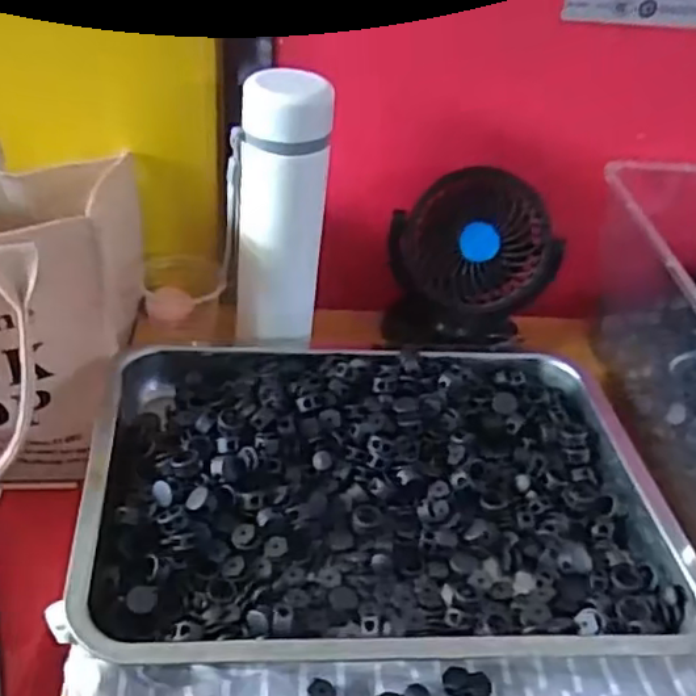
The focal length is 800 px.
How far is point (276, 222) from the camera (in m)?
0.53
